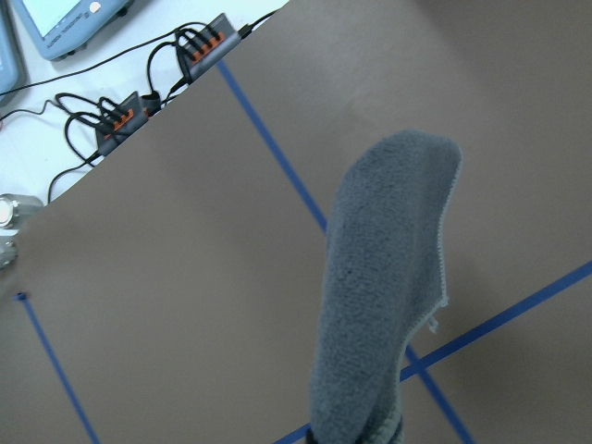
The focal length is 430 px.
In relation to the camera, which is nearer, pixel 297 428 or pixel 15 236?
pixel 297 428

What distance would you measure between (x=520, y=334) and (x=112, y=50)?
0.672 meters

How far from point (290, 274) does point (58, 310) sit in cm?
32.1

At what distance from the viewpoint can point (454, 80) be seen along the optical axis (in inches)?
16.68

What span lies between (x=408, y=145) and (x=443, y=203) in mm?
39

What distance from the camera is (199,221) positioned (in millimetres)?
500

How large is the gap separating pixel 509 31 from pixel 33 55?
713 millimetres

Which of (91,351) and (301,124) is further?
(91,351)

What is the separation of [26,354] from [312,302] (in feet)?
1.323

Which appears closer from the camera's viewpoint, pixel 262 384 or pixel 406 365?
pixel 406 365

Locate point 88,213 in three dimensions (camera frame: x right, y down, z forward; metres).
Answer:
(-0.266, -0.009, 0.545)

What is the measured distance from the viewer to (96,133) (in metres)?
0.639

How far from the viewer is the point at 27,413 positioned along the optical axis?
0.566 meters

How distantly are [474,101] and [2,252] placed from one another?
1.933 feet

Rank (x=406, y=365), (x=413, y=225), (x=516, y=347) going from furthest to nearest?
(x=406, y=365)
(x=516, y=347)
(x=413, y=225)

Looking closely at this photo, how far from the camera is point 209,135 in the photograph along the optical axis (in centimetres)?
49.9

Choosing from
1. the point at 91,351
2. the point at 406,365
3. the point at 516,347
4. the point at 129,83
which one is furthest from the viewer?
the point at 129,83

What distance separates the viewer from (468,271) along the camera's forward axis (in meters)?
0.414

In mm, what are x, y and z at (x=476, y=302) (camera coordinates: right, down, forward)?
(173, 79, 411)

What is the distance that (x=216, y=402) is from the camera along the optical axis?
48.7 cm

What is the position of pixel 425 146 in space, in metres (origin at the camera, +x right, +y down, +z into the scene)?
(0.051, -0.029, 0.169)

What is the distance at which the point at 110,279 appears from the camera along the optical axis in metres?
0.533

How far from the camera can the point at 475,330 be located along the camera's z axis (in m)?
0.411
